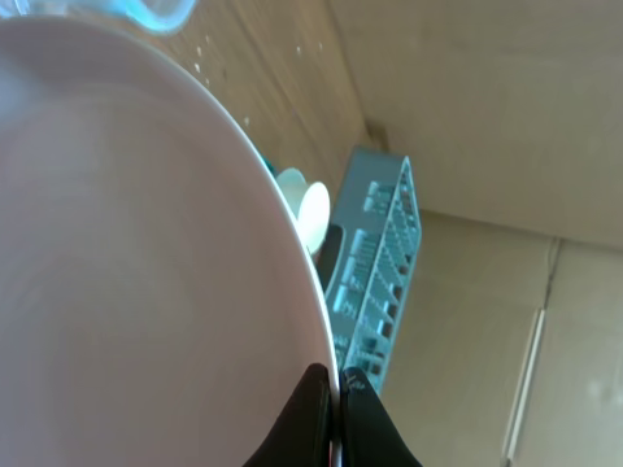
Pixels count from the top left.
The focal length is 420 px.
Find the depth of point <68, 197>.
129mm
Find the depth of point <370, 356>.
1017mm
Find the depth of point <622, 74>.
511mm
Find the depth of point <3, 359>.
135mm
Find the depth of point <65, 60>.
113mm
Find the depth of point <613, 166>.
701mm
What's the range from the camera to point <615, 56>?
488mm
